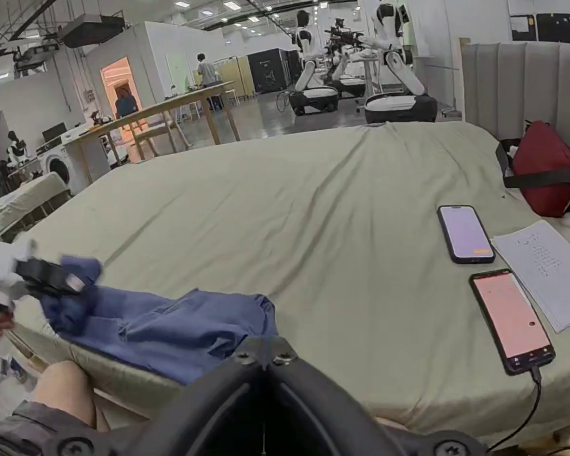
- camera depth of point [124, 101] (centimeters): 237.4
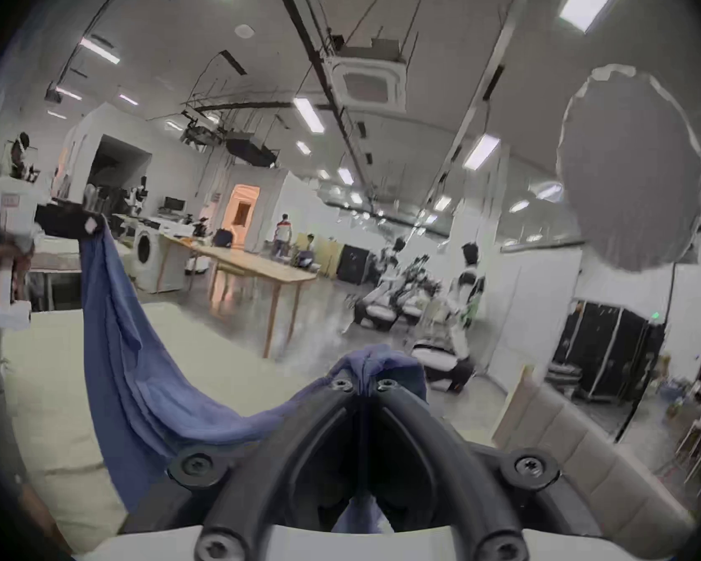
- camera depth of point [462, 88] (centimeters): 341.7
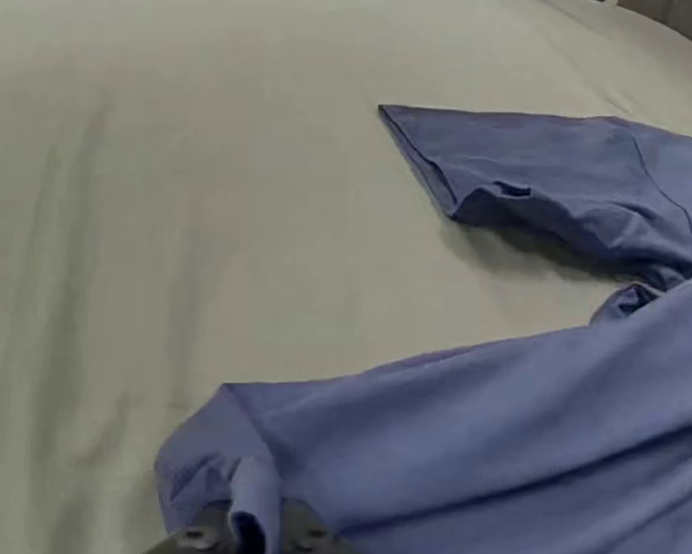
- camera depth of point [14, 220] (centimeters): 20.0
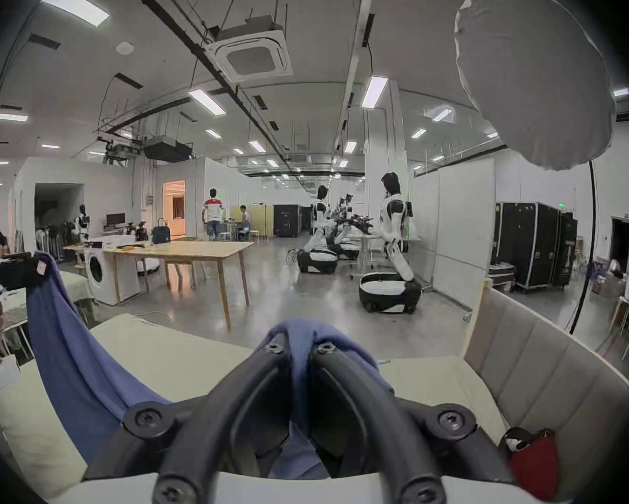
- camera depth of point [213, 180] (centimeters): 650.8
